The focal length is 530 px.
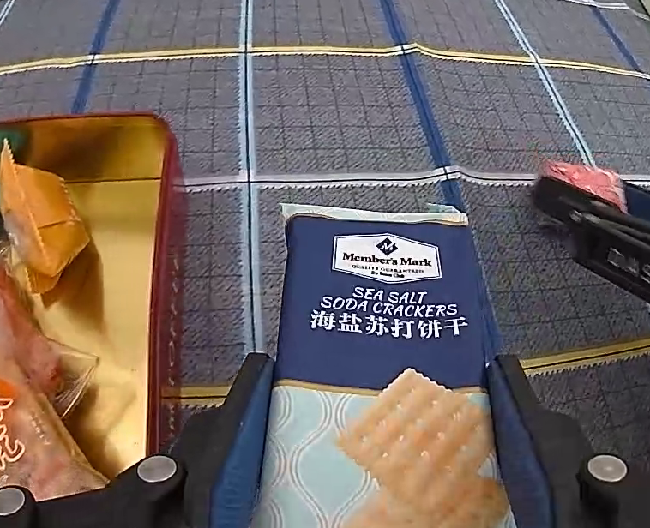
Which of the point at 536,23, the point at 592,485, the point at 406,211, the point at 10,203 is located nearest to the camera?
the point at 592,485

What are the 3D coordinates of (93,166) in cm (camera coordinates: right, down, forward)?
(-11.8, -4.7, 24.7)

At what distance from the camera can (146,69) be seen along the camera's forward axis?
308 mm

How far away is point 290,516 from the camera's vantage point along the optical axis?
0.10m

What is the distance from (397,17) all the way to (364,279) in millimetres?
293

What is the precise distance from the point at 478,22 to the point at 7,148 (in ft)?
1.09

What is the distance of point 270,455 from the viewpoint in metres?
0.10

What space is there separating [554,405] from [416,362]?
0.447 feet

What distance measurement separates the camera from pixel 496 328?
0.23m

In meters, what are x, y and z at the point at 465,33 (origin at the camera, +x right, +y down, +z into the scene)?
(0.101, -0.169, 0.352)

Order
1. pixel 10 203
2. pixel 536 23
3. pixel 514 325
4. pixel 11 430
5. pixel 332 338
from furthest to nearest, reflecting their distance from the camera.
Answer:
pixel 536 23 → pixel 514 325 → pixel 10 203 → pixel 11 430 → pixel 332 338

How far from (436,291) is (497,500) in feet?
0.17

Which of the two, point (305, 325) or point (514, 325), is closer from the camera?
point (305, 325)

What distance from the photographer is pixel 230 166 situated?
0.891ft

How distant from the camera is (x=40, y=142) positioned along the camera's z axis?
226mm

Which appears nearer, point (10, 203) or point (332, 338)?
point (332, 338)

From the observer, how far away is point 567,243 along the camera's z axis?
0.859 feet

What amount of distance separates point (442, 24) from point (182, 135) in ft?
0.69

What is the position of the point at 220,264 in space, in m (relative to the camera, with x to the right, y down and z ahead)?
(-0.048, 0.000, 0.242)

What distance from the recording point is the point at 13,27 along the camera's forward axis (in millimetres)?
330

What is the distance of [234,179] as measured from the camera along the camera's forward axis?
0.877 feet

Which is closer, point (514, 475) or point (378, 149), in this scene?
point (514, 475)

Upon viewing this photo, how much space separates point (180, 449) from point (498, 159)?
0.26 m
